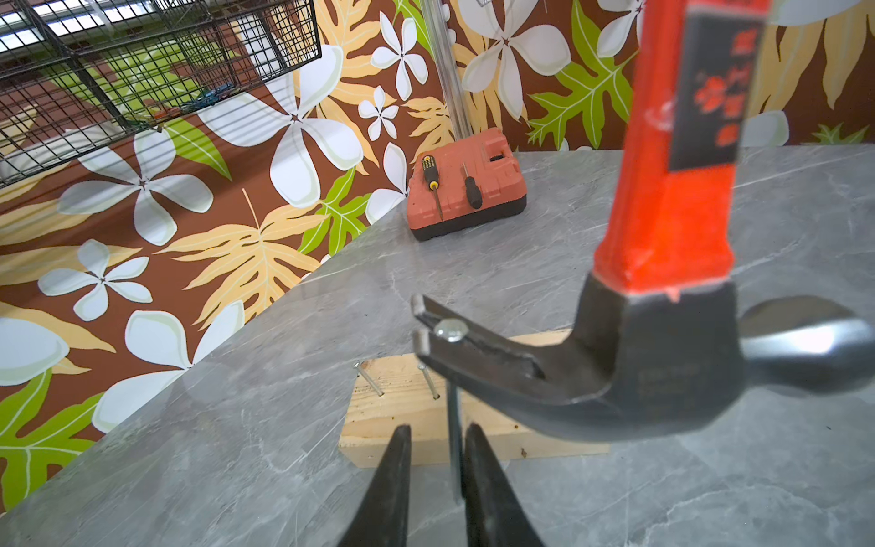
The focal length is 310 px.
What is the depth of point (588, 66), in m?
0.548
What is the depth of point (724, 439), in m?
0.203
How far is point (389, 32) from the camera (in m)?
0.615
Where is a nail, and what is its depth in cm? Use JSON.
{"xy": [372, 382], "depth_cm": 28.0}
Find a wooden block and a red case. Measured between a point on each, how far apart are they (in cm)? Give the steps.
Wooden block: pixel (405, 405), depth ≈ 25.5 cm
Red case: pixel (484, 152), depth ≈ 55.4 cm
Offset across the image ≈ 32.4 cm
Depth offset = 55.4 - 25.5 = 29.9 cm
Total distance = √(offset across the image² + depth offset²) = √(32.4² + 29.9²) = 44.1 cm
